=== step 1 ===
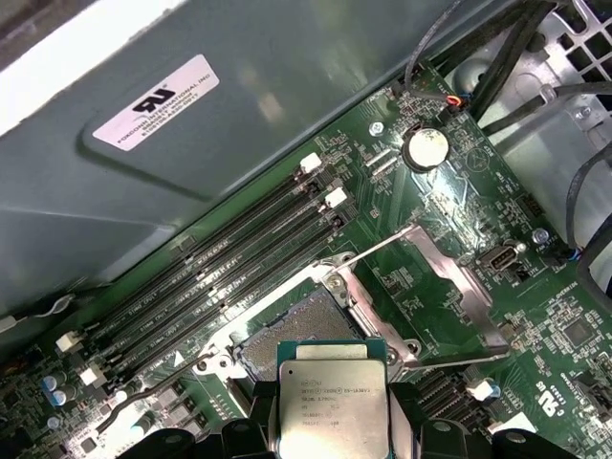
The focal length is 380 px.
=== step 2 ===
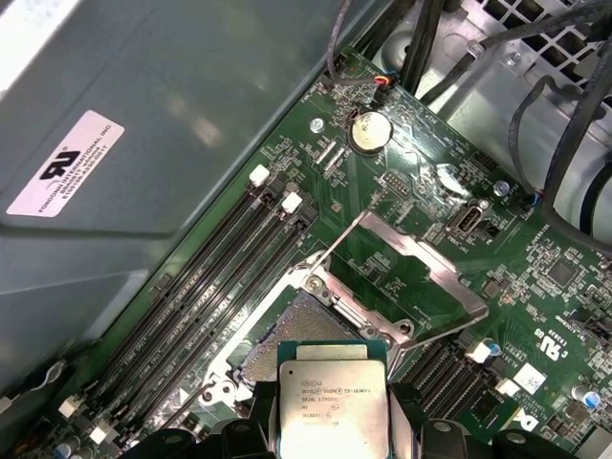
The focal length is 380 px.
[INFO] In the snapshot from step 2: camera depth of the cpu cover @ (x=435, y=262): 5.4in
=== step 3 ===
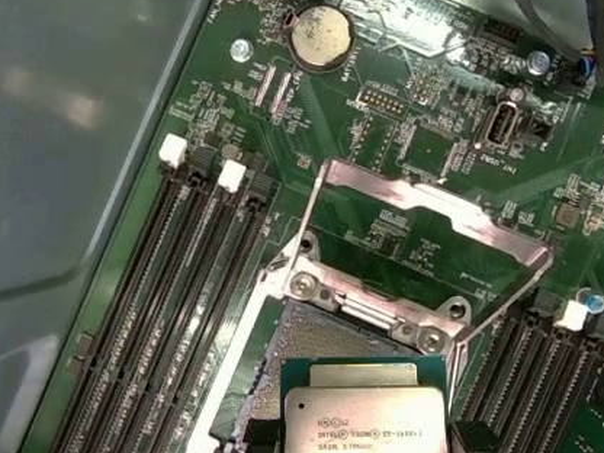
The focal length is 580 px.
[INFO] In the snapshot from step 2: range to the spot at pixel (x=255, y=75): 5.6in
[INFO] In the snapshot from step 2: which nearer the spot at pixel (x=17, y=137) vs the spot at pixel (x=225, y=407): The spot at pixel (x=17, y=137)
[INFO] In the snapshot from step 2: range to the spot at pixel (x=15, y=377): 6.2in
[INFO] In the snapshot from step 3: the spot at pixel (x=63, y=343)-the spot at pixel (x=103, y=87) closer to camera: The spot at pixel (x=103, y=87)
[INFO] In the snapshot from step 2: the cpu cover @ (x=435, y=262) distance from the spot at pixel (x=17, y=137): 4.9in
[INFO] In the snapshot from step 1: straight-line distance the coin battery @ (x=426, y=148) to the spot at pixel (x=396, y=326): 3.6in
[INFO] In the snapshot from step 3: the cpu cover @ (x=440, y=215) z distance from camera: 7.7in
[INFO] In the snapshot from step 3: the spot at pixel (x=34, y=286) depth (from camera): 6.6in
